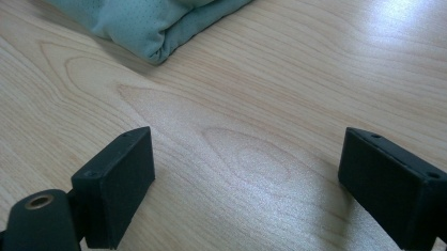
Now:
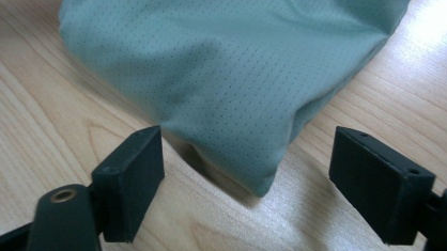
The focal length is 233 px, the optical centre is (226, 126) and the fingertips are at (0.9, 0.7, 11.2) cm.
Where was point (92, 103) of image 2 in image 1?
[43, 30]
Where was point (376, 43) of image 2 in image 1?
out of view
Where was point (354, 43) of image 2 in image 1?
out of view
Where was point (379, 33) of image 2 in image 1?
out of view
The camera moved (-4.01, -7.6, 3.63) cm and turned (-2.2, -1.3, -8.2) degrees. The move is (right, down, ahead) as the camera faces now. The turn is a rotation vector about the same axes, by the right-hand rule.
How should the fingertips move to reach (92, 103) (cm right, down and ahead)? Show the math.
Same point in image 1: (43, 30)
Lens distortion: small
Corrected for the turn = (43, 30) rotated by (2.2, 1.3, 8.2) degrees = (64, -4)
Shift in y = -4 - 103 = -107 px
Pixels from centre = -4 - 126 = -130 px
Depth = (focal length · move down - pixels from centre · move ahead) / shift = (233 · (-7.6) - (-130) · 3.63) / (-107) = (-1770.8 - (-471.9)) / (-107) = -1298.9 / (-107) = 12.1 cm
Right of the camera = (x - centre x) · depth / focal length = (92 - 226) · 12.1 / 233 = -7.0 cm
Down from the camera = (y - centre y) · depth / focal length = (103 - 126) · 12.1 / 233 = -1.2 cm
From the fingertips = (right, down, depth) - fingertips = (-7.0, -1.2, 12.1) - (0.9, 0.7, 11.2) = (-7.9, -1.9, 0.9) cm
If I closed now, would that point be between the fingertips? no
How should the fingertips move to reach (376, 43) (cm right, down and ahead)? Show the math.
Same point in image 1: out of view, so can't triangulate
Estimated depth ≈ 12.4 cm
Right of the camera = (x - centre x) · depth / focal length = (376 - 226) · 12.4 / 233 = 8.0 cm
Down from the camera = (y - centre y) · depth / focal length = (43 - 126) · 12.4 / 233 = -4.4 cm
From the fingertips = (right, down, depth) - fingertips = (8.0, -4.4, 12.4) - (0.9, 0.7, 11.2) = (7.1, -5.1, 1.2) cm
If I closed now, would that point be between the fingertips? no
